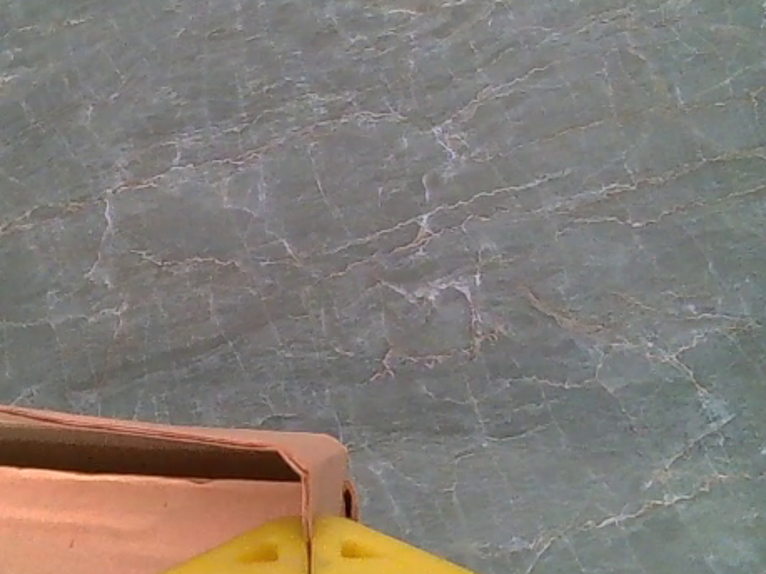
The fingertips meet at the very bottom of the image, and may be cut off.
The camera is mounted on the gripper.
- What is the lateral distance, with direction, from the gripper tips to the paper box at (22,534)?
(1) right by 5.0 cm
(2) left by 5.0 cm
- 2
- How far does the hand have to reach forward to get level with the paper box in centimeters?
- 1.5 cm
